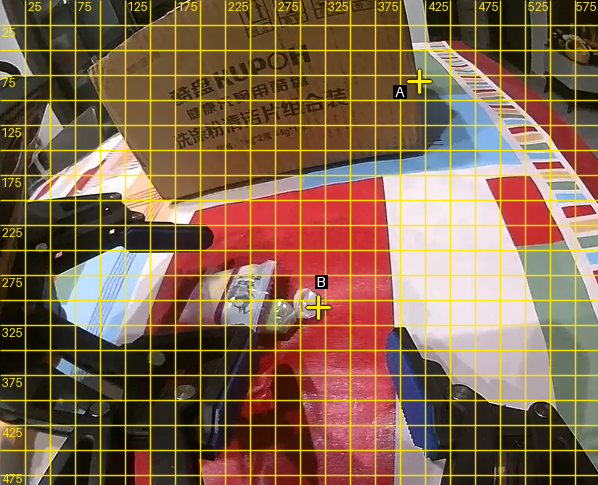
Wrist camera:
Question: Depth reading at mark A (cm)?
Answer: 29.9

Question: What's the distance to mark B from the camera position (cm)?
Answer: 14.4

